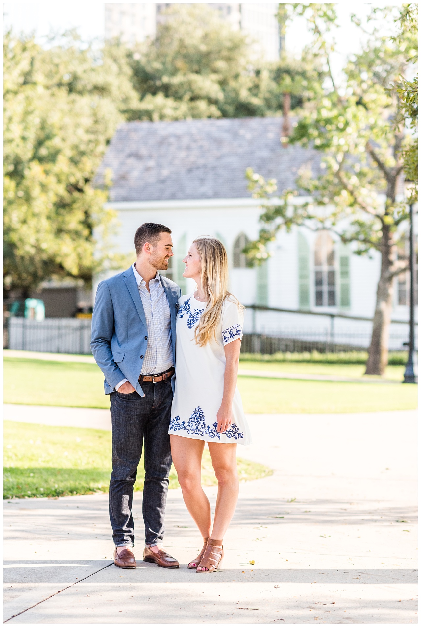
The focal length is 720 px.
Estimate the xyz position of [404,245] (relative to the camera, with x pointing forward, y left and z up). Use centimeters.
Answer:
(2519, -677, 238)

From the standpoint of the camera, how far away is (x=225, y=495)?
4555 mm

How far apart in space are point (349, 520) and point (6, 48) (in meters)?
27.0

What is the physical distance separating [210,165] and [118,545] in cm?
2609

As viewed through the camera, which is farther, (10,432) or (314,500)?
(10,432)

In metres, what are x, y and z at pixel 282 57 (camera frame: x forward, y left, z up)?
(42.22, -4.23, 15.00)

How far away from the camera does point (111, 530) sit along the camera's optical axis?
17.4 feet

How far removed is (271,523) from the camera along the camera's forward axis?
5.54 metres

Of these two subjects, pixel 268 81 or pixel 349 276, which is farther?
pixel 268 81

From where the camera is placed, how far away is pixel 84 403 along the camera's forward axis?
1309 cm

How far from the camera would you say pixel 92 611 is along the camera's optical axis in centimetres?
363

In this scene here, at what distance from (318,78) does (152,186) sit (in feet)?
37.3

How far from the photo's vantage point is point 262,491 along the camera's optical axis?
668 centimetres

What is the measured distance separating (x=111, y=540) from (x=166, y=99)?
38.6 meters

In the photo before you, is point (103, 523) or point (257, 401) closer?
point (103, 523)

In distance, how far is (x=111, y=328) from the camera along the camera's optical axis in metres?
4.62

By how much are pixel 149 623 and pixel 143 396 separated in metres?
1.41

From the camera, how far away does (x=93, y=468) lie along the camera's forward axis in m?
7.58

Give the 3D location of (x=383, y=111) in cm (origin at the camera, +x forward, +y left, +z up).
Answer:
(2111, -507, 592)

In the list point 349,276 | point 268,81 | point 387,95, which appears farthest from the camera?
point 268,81

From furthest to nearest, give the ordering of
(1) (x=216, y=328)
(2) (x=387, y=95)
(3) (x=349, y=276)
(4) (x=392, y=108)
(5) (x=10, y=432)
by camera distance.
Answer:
(3) (x=349, y=276)
(4) (x=392, y=108)
(5) (x=10, y=432)
(2) (x=387, y=95)
(1) (x=216, y=328)

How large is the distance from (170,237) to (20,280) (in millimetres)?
28515

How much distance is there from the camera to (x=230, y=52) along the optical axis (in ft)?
155
